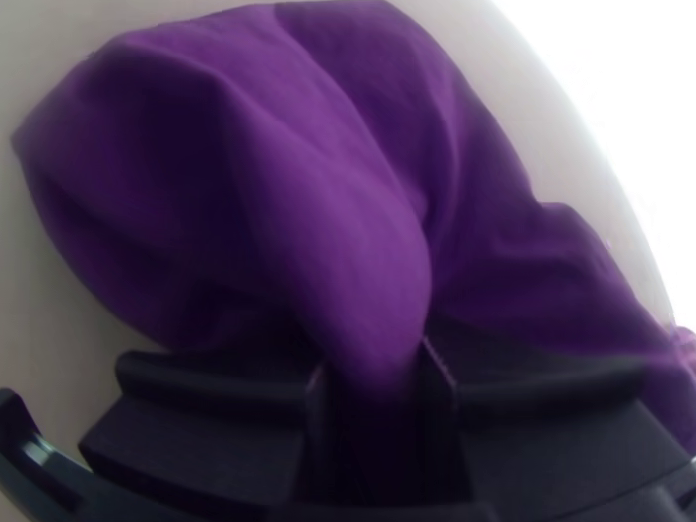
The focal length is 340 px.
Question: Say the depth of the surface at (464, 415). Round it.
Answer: 4 cm

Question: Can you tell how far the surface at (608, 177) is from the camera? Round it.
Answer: 19 cm

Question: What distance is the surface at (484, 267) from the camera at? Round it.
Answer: 10 cm

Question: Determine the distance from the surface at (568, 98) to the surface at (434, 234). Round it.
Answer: 21 cm

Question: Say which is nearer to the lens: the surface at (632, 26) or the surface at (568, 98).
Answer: The surface at (568, 98)

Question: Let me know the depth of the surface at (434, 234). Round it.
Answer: 10 cm

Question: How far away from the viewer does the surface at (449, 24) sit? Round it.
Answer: 17 cm

